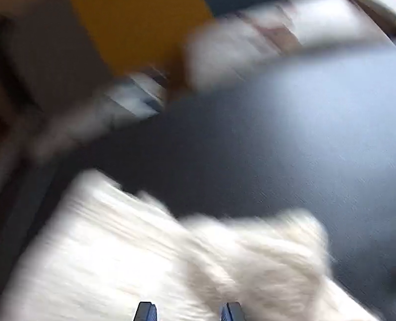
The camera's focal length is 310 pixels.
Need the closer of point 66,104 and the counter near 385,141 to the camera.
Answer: The counter near 385,141
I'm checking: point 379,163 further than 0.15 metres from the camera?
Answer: Yes
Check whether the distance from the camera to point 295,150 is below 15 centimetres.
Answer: No
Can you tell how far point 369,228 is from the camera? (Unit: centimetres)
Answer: Roughly 23 centimetres
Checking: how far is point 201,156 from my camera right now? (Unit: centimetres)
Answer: Roughly 40 centimetres
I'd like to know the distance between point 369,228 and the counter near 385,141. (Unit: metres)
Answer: Roughly 0.11 metres
